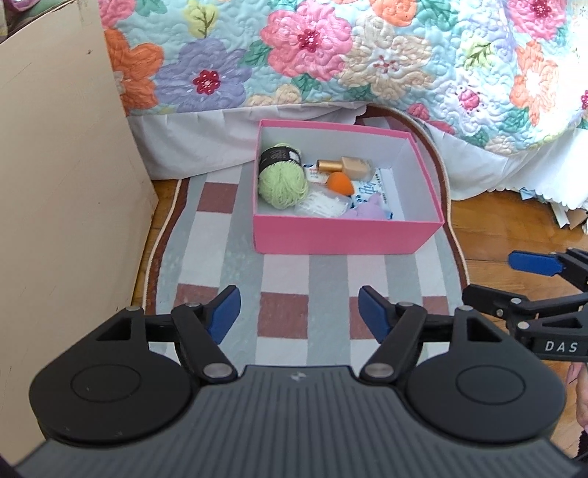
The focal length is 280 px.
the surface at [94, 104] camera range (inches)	9
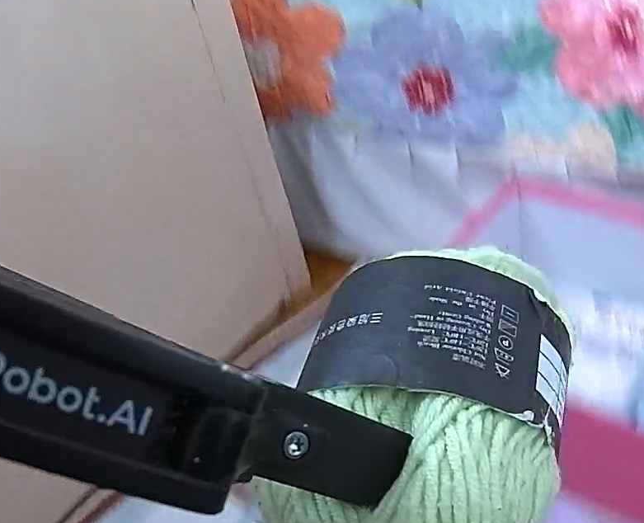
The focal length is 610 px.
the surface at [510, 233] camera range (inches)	20
